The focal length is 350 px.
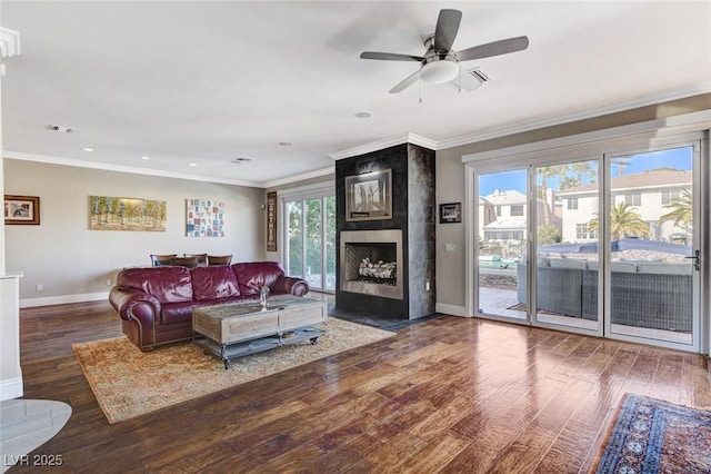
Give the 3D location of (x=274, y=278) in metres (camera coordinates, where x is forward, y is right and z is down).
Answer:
(5.47, -1.26, 0.65)

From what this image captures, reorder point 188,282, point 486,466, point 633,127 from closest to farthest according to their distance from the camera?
1. point 486,466
2. point 633,127
3. point 188,282

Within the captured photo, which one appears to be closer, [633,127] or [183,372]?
[183,372]

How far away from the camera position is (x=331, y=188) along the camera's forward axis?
7.74 meters

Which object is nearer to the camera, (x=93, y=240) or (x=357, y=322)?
(x=357, y=322)

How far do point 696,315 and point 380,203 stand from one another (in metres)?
3.92

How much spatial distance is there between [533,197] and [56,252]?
26.7 ft

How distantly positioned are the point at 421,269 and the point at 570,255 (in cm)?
198

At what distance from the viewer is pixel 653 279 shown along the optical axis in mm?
3893

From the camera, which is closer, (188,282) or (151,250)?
(188,282)

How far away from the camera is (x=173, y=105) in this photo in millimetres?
3977

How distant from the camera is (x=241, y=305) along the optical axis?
154 inches

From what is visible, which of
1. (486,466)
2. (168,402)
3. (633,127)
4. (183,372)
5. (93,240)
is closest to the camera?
(486,466)

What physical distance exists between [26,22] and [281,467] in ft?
11.1

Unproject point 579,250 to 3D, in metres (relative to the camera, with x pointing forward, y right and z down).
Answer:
(4.37, 2.79, 0.17)

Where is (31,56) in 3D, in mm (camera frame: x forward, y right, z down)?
(2877, -2657, -1481)

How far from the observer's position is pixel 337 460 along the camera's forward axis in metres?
1.94

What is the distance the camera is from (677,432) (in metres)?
2.18

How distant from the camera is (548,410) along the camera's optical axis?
248 centimetres

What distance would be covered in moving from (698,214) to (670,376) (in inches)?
69.4

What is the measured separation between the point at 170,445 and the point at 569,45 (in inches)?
155

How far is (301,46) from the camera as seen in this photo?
274 cm

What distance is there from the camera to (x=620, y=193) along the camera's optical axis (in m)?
4.09
